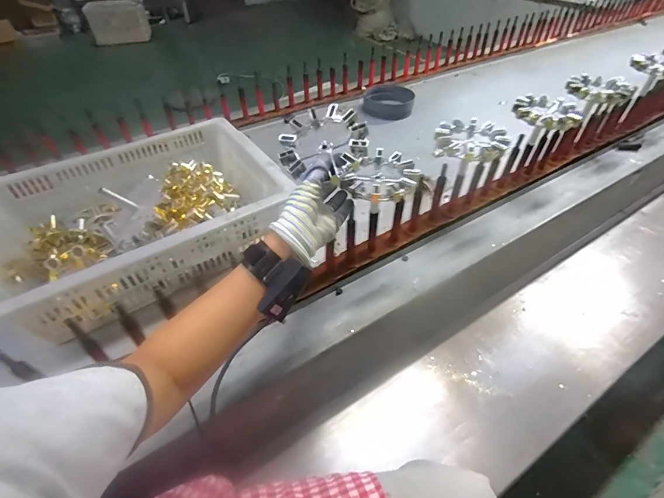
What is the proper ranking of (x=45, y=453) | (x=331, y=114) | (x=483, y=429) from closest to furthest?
(x=45, y=453) < (x=331, y=114) < (x=483, y=429)

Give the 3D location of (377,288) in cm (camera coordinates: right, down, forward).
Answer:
(8.3, 7.1, 63.9)

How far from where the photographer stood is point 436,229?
0.719 m

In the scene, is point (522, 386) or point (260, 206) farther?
point (522, 386)

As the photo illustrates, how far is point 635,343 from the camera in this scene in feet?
2.438

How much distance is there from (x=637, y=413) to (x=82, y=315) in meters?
1.665

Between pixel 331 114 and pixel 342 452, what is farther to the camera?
pixel 342 452

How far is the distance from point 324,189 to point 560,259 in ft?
2.384

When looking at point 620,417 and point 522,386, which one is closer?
point 522,386

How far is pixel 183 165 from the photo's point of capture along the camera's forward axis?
761 mm

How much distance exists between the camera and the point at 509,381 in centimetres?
70.1

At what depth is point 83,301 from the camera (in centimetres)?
53.7

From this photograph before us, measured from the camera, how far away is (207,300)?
39.5cm

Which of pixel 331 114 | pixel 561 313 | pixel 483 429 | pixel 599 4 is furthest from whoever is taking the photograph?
pixel 599 4

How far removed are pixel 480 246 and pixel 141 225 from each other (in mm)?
622

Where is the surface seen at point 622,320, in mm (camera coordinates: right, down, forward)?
(645, 158, 789)

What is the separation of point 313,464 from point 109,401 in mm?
447

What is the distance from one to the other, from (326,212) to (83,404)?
1.118 ft

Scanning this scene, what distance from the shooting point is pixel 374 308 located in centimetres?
61.0

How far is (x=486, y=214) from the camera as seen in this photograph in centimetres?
76.7

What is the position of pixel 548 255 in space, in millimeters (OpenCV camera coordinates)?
(559, 17, 916)

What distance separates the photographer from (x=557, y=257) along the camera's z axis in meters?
0.919

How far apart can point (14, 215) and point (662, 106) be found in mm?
1686
